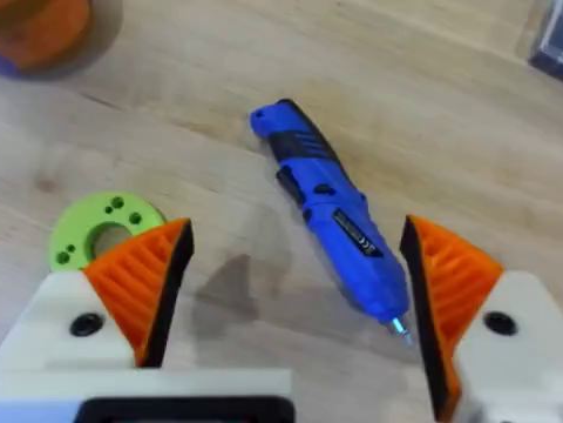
Prompt: How far from the camera would you say pixel (x=28, y=357) is? I need it in metres. Leave out the unit.
Response: 0.123

Prompt: Which one is closer up, pixel (x=29, y=376) or the screwdriver at (x=337, y=229)?
Response: pixel (x=29, y=376)

Prompt: For this image, determine the depth of pixel (x=225, y=209). I need it in metres. Leave out the unit.
Response: 0.371

Prompt: how far is the screwdriver at (x=337, y=229) from pixel (x=201, y=333) in real life
I need it in metres. Leave out the unit.
Response: 0.138

Prompt: Find the depth of pixel (x=79, y=160). I need it in metres. Leave out the unit.
Response: 0.367

Prompt: What's the camera's distance to pixel (x=201, y=333)? I need it in metres. Leave out the unit.
Response: 0.349

Prompt: Please give distance of pixel (x=233, y=185) from pixel (x=79, y=160). I need it in metres. Leave out the unit.
Response: 0.132

Prompt: What is the true 3D distance from pixel (x=29, y=376) to pixel (x=28, y=357)? I need it in metres. Leave out the unit.
Response: 0.008

